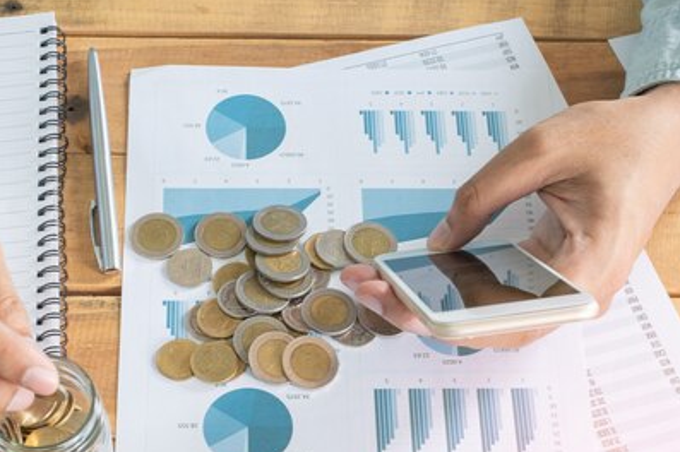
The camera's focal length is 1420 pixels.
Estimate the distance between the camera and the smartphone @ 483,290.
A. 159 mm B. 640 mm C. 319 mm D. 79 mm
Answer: B
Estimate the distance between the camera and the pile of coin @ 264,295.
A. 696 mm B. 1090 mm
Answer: A
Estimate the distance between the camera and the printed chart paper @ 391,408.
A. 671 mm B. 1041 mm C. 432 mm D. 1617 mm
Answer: A
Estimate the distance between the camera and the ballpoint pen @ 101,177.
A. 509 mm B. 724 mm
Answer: B
